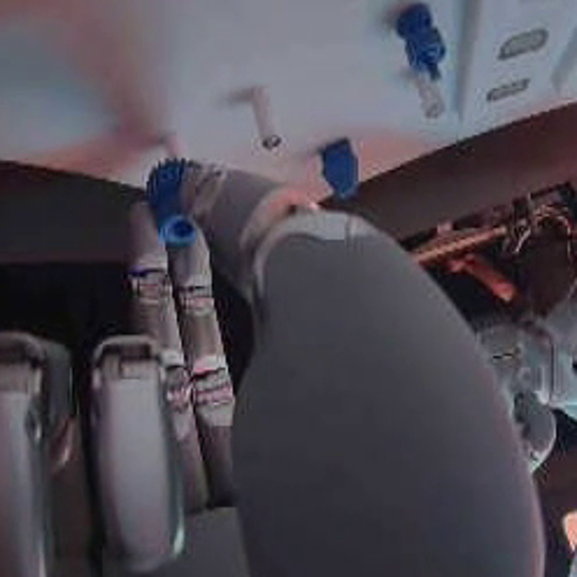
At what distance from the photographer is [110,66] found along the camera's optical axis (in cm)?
7.8

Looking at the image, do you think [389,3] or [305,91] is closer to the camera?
[389,3]

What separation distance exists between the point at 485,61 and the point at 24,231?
0.837 ft

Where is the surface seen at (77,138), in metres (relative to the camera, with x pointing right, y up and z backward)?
(-0.081, 0.049, -0.100)

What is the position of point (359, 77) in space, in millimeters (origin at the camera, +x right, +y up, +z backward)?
(32, 74, -124)

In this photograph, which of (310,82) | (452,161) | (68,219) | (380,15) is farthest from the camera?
(452,161)

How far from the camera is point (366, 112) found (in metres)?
0.153

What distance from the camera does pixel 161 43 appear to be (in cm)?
7.9

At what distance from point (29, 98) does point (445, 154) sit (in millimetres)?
270

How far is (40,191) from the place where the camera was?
124 millimetres

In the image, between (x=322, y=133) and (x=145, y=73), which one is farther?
(x=322, y=133)

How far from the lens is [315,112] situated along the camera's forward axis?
0.468 feet

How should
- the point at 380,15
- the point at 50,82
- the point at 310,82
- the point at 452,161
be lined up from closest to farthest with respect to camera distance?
1. the point at 50,82
2. the point at 380,15
3. the point at 310,82
4. the point at 452,161

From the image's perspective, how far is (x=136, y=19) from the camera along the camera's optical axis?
0.068 m

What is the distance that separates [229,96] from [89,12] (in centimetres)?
6.1

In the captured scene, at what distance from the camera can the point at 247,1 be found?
0.251 ft

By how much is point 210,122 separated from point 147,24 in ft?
0.178

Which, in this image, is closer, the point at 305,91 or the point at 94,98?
the point at 94,98

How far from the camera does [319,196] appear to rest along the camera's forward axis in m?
0.256

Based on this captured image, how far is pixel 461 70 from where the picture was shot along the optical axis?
124 millimetres

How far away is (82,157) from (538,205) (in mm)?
1388

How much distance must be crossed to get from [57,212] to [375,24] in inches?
6.94

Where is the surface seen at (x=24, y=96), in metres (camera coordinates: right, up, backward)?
(-0.081, 0.051, -0.070)
